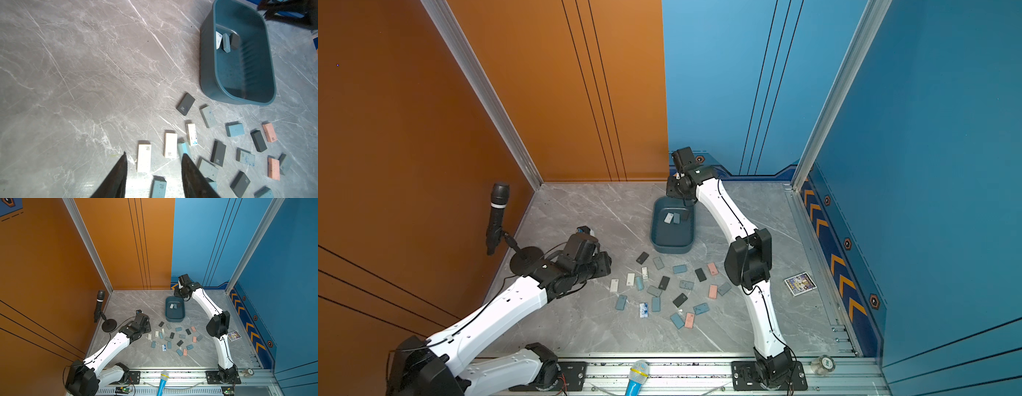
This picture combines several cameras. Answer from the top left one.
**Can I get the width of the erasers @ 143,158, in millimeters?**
24 mm

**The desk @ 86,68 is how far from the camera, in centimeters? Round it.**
22 cm

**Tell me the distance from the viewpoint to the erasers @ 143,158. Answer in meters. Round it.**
0.21 m

